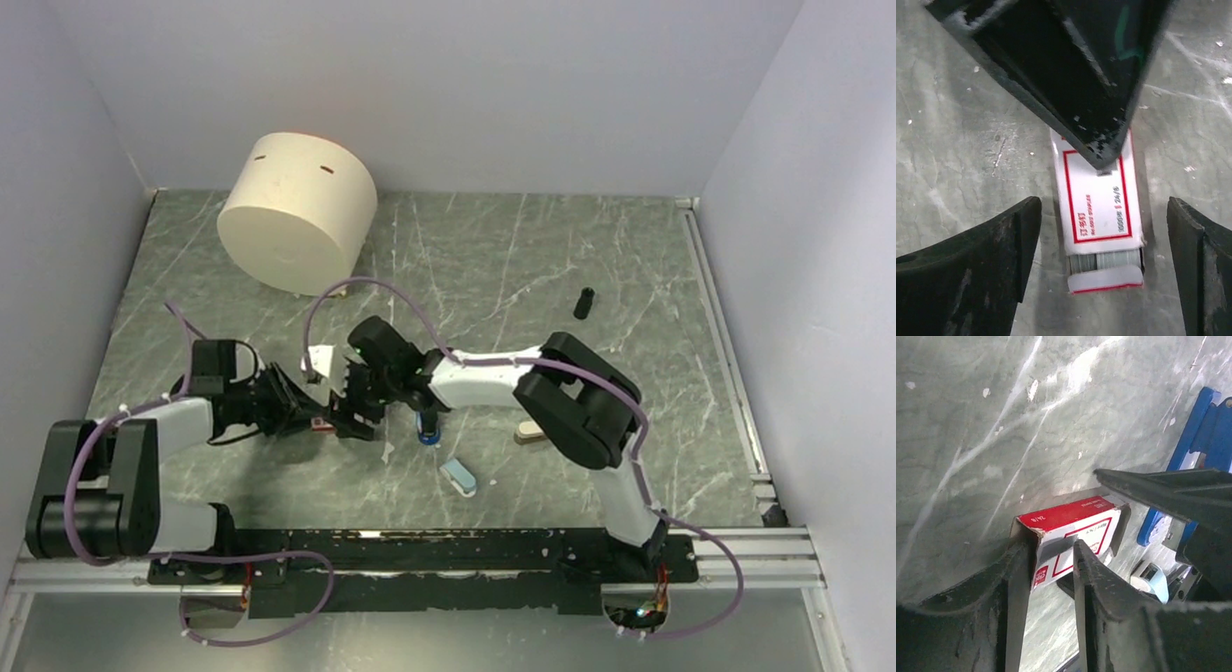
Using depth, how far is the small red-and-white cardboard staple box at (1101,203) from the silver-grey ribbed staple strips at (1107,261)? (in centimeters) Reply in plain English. Straight-line distance, the small red-and-white cardboard staple box at (1101,203) to the silver-grey ribbed staple strips at (1107,261): 2.8 centimetres.
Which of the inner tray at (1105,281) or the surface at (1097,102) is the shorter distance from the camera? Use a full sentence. Checking the inner tray at (1105,281) against the surface at (1097,102), the one with less depth is the surface at (1097,102).
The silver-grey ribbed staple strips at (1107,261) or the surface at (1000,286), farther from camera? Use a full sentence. Comparing the surface at (1000,286) and the silver-grey ribbed staple strips at (1107,261), the more distant object is the silver-grey ribbed staple strips at (1107,261).
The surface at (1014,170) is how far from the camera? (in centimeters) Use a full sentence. The range from the camera to the surface at (1014,170) is 16.3 centimetres.
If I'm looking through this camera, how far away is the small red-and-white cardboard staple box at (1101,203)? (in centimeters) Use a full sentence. The depth of the small red-and-white cardboard staple box at (1101,203) is 13.8 centimetres.
